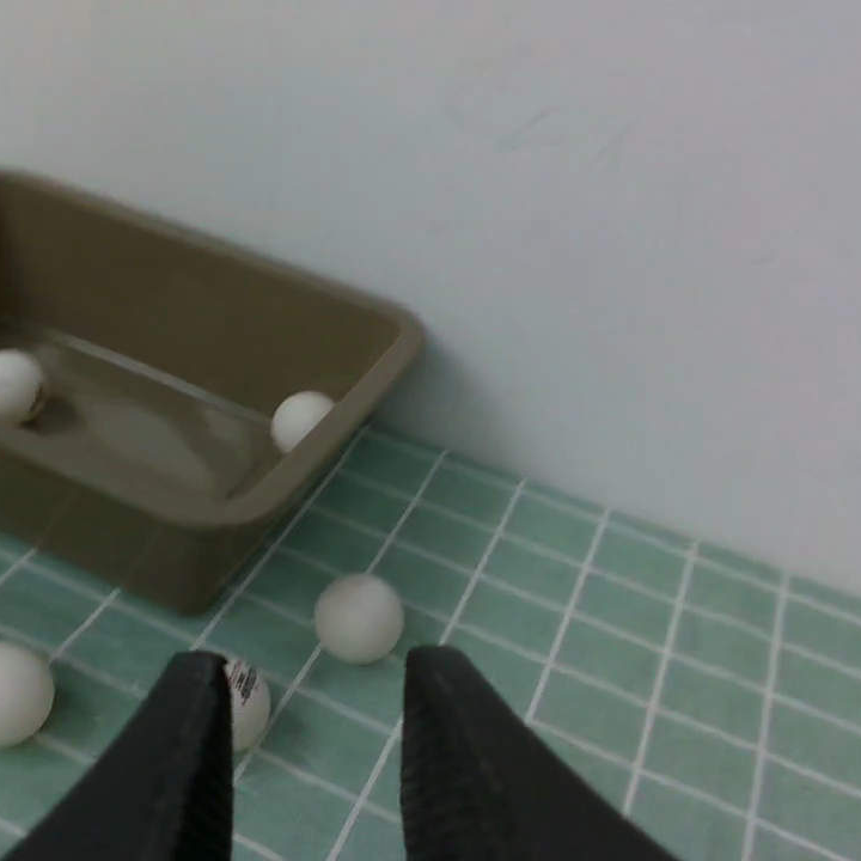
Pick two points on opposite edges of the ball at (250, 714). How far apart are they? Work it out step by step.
Real span ≈ 3.3 cm
Opposite edges: (245, 660), (254, 745)
Span in the image = √((254 - 245)² + (745 - 660)²) = 85 px
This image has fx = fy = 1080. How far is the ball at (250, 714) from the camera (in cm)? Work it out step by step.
Depth = focal length × real span / span in the image = 1080 × 3.3 / 85 = 41.9 cm
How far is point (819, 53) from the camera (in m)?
0.457
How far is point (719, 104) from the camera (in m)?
0.483
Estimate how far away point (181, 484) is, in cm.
57.8
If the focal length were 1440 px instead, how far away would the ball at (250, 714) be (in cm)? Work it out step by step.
Depth = focal length × real span / span in the image = 1440 × 3.3 / 85 = 55.9 cm
